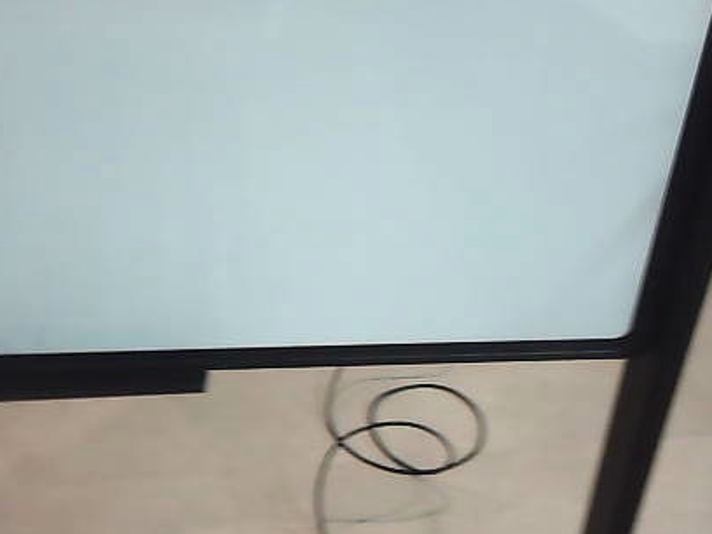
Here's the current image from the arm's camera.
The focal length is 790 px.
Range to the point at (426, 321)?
The camera is 19.8 inches from the point at (426, 321).
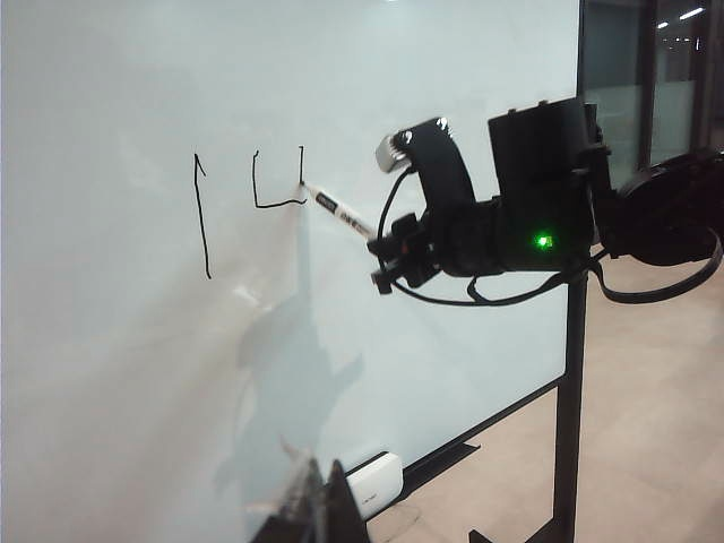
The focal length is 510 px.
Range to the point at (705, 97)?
The camera is 157.0 inches from the point at (705, 97).
